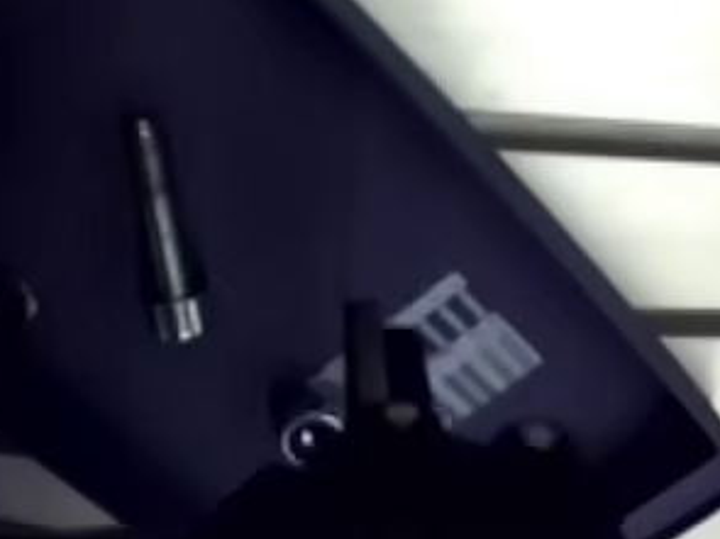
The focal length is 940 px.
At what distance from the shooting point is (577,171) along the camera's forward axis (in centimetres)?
21.2

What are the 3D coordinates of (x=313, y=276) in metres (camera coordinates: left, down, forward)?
(0.011, 0.002, 0.218)

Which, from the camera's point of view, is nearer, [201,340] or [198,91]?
[198,91]

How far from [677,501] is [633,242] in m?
0.069

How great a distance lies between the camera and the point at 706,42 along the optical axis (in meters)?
0.196

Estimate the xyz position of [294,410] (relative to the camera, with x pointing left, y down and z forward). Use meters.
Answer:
(0.016, 0.035, 0.230)

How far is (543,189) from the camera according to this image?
8.42 inches

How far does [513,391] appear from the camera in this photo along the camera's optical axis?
23.5cm

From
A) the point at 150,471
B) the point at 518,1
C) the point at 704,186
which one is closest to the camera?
the point at 518,1

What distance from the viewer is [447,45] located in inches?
7.71

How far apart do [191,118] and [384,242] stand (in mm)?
52

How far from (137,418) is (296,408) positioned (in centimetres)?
4.3

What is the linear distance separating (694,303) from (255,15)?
0.131 m

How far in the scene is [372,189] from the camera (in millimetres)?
207

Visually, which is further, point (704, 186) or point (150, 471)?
point (150, 471)

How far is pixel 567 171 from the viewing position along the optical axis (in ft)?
0.694

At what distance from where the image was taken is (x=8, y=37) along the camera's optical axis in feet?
0.612

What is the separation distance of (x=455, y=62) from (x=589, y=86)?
0.031 m

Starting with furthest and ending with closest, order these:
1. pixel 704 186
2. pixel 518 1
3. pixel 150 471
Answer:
pixel 150 471 → pixel 704 186 → pixel 518 1

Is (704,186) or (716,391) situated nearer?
(704,186)

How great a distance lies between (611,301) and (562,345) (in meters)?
0.034

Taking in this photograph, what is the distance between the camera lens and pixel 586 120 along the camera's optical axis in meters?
0.210

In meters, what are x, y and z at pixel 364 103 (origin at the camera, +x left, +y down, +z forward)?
(-0.001, -0.035, 0.197)
